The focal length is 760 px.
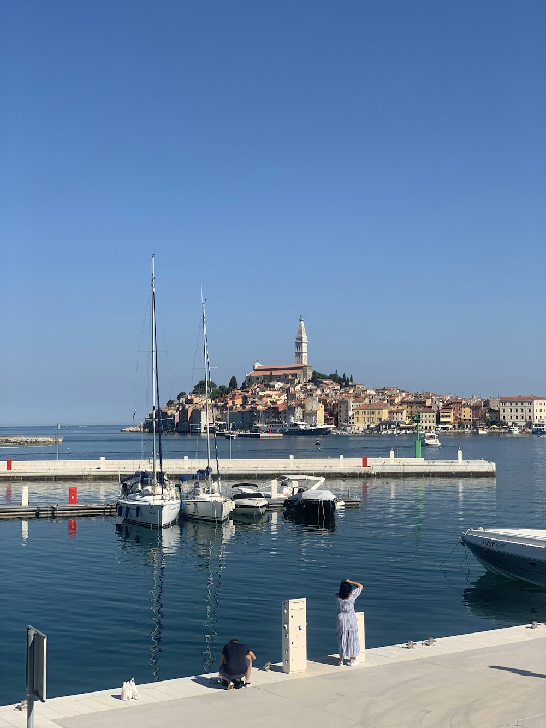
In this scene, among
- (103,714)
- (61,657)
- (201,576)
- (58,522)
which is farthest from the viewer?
(58,522)

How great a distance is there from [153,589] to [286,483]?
27.4 m

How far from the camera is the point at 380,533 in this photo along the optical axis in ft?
113

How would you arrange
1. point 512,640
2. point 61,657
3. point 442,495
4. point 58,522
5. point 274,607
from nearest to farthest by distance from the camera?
point 512,640 < point 61,657 < point 274,607 < point 58,522 < point 442,495

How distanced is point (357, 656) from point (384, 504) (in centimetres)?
3375

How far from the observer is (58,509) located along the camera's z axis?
130 ft

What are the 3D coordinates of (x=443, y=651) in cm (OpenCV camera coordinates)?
(284, 479, 1265)

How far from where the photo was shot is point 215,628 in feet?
59.6

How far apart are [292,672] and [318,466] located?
5096cm

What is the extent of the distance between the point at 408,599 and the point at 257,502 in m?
21.1

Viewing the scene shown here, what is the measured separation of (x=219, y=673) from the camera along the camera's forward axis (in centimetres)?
1146

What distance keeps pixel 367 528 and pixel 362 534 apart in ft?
6.76

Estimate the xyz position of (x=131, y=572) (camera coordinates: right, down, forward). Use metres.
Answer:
(-4.85, 7.12, 25.95)

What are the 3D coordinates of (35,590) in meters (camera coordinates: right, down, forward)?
(-7.07, 6.73, 22.59)

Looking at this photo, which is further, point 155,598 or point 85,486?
point 85,486

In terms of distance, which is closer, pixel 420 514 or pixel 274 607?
pixel 274 607

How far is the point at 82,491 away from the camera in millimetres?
50688

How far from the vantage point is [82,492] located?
50.3 meters

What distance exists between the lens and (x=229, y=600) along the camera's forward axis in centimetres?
2127

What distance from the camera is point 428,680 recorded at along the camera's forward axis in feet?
35.7

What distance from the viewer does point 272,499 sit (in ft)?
147

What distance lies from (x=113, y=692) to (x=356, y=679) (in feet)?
11.5

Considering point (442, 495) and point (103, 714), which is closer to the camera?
point (103, 714)
